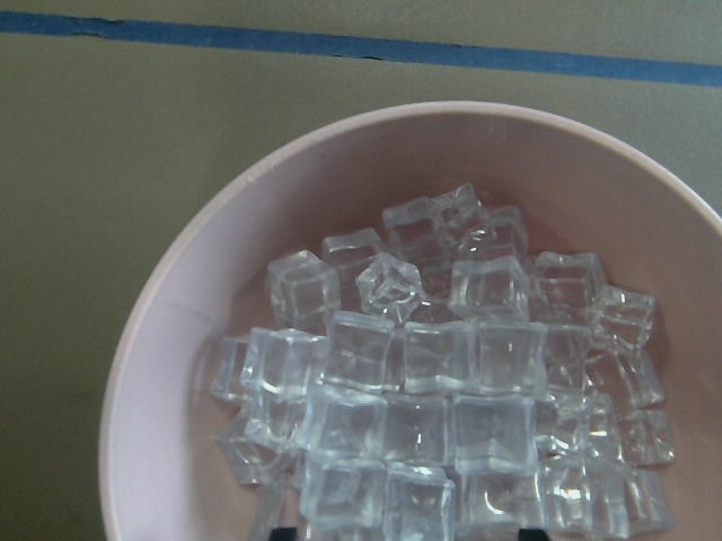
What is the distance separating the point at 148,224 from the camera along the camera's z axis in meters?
0.243

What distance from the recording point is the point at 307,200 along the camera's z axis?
0.178 meters

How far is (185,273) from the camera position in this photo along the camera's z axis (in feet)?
0.506

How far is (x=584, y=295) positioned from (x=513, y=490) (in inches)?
2.97

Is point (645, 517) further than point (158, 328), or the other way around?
point (645, 517)

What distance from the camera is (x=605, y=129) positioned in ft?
0.809

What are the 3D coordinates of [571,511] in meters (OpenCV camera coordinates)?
(0.074, 0.086, 0.185)

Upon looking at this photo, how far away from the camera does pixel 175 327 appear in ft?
0.540

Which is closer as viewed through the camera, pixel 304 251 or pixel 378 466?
pixel 378 466

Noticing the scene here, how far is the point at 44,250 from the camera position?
0.242m

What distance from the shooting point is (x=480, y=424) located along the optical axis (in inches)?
7.19

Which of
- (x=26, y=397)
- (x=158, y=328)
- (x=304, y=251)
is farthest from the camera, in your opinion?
(x=26, y=397)

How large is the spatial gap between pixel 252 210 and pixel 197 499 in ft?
0.350

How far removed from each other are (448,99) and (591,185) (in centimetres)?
9.9

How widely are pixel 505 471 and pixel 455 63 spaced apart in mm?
180

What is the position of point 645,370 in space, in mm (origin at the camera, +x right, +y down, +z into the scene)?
(106, 38, 196)

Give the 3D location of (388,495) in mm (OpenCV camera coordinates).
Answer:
(9, 78, 179)

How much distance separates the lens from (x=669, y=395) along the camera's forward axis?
19.3 cm

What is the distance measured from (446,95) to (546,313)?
0.374 ft

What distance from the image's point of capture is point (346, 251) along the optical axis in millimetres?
210

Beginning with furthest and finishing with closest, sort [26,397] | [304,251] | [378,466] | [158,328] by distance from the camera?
[26,397]
[304,251]
[378,466]
[158,328]

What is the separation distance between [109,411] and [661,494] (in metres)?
0.187

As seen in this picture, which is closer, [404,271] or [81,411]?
[404,271]
